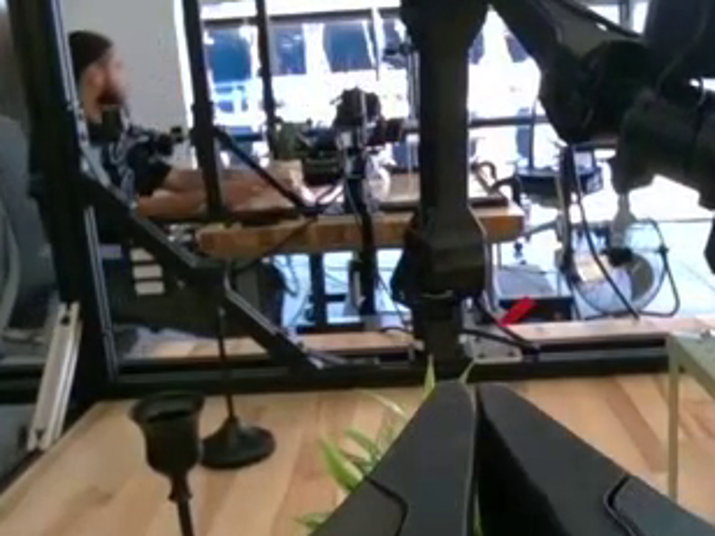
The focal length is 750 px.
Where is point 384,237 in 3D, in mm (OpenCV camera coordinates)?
(62, -65, 1683)

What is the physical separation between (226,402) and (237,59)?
3.815 m

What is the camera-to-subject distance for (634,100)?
441 mm

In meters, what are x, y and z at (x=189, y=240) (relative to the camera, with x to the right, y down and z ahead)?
(-0.396, -0.065, 1.854)

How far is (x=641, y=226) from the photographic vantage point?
11.186 feet

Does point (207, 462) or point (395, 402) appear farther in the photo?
point (395, 402)

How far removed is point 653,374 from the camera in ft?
2.435

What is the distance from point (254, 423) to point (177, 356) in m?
0.188

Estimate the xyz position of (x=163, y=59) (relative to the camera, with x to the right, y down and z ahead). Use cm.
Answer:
(-87.8, -95.4, 359.6)

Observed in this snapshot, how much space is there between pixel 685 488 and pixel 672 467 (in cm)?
4.2

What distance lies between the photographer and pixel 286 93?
4286 millimetres

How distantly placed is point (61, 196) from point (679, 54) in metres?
0.573

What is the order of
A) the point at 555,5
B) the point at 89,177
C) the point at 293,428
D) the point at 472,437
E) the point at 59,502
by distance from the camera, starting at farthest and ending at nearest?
the point at 89,177, the point at 293,428, the point at 59,502, the point at 555,5, the point at 472,437

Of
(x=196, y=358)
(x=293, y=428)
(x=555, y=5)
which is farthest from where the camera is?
(x=196, y=358)

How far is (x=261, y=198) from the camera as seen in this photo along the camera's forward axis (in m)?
1.983

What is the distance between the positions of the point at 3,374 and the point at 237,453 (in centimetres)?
35.1

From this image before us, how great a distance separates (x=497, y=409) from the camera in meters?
0.093

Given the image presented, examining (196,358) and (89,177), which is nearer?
(89,177)

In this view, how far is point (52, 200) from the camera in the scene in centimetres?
75.0

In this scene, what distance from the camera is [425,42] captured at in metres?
0.670

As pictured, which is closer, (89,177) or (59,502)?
(59,502)

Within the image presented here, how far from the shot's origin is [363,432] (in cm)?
67.5

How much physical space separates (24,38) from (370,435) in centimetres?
48.1
